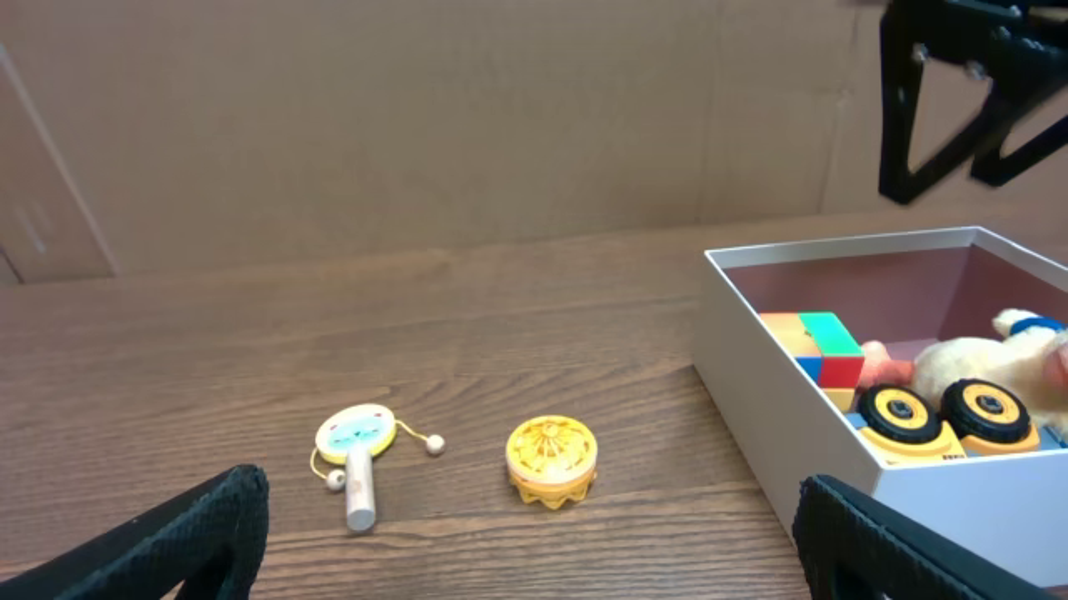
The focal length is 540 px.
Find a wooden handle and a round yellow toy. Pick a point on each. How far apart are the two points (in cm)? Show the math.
Wooden handle: pixel (357, 460), depth ≈ 31.4 cm
Round yellow toy: pixel (551, 450), depth ≈ 30.5 cm
Offset in the image plane ≈ 11.3 cm
Depth offset = 31.4 − 30.5 = 0.9 cm
Straight-line distance = √(offset in the image plane² + depth offset²) = √(11.3² + 0.9²) = 11.3 cm
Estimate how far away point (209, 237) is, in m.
0.59
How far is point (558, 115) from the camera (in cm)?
55.7
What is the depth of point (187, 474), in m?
0.34
